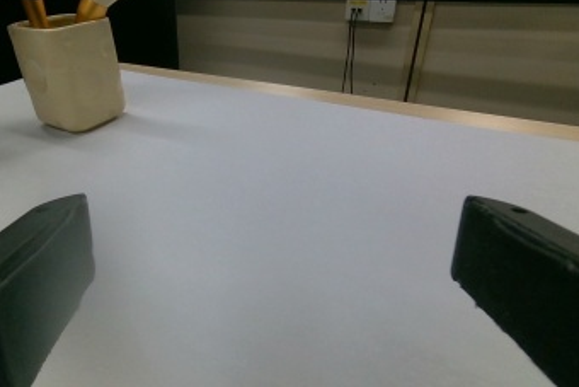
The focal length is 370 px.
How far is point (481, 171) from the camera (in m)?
0.303
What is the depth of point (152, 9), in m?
1.240
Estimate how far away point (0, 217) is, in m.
0.277
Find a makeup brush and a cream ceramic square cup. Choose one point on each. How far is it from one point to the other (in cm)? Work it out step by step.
Makeup brush: pixel (94, 5), depth ~ 37.5 cm
Cream ceramic square cup: pixel (67, 57), depth ~ 35.9 cm
Gap across the image ~ 6.1 cm
Depth gap = 37.5 - 35.9 = 1.6 cm
Straight-line distance = sqrt(gap across the image**2 + depth gap**2) = sqrt(6.1**2 + 1.6**2) = 6.3 cm
